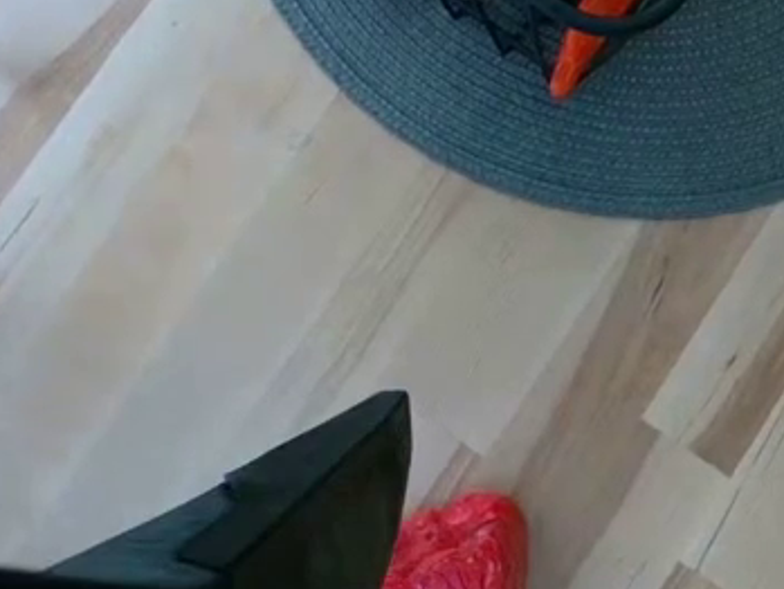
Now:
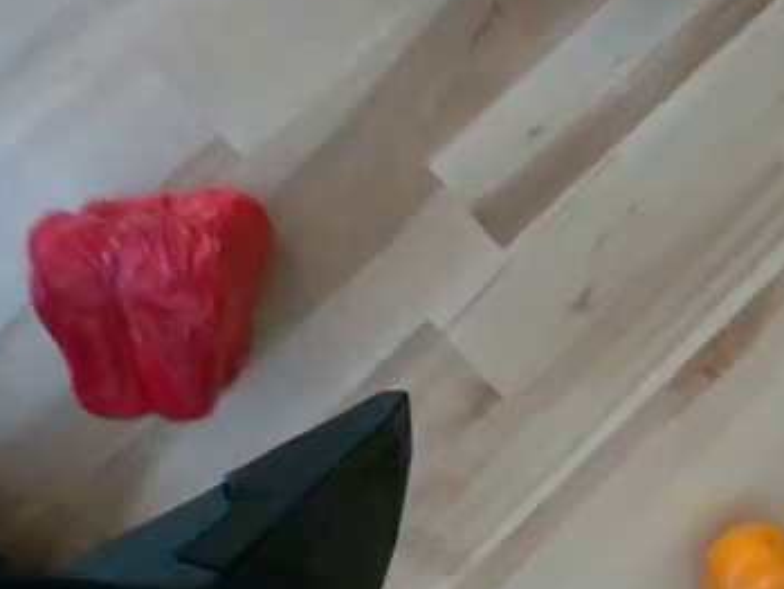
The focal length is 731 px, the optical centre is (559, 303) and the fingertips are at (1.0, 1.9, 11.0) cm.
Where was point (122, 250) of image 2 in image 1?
out of view
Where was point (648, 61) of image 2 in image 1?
out of view
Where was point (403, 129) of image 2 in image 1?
[612, 392]
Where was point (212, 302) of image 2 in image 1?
out of view
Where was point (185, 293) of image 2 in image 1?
out of view
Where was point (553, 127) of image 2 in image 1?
[746, 351]
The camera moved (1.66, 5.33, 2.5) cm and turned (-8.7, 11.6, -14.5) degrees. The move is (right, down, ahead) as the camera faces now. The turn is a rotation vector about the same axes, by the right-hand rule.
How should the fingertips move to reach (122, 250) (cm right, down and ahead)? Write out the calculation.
In image 1: out of view, so can't triangulate
Estimated depth ≈ 20.5 cm
Right of the camera = (x - centre x) * depth / focal length = (122 - 559) * 20.5 / 731 = -12.3 cm
Down from the camera = (y - centre y) * depth / focal length = (250 - 303) * 20.5 / 731 = -1.5 cm
Offset = (right, down, depth) - fingertips = (-12.3, -1.5, 20.5) - (1.0, 1.9, 11.0) = (-13.3, -3.4, 9.5) cm
Between the fingers? no
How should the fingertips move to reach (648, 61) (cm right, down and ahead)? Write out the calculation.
In image 1: out of view, so can't triangulate
Estimated depth ≈ 28.9 cm
Right of the camera = (x - centre x) * depth / focal length = (648 - 559) * 28.9 / 731 = 3.5 cm
Down from the camera = (y - centre y) * depth / focal length = (61 - 303) * 28.9 / 731 = -9.6 cm
Offset = (right, down, depth) - fingertips = (3.5, -9.6, 28.9) - (1.0, 1.9, 11.0) = (2.5, -11.5, 17.9) cm
Between the fingers? no
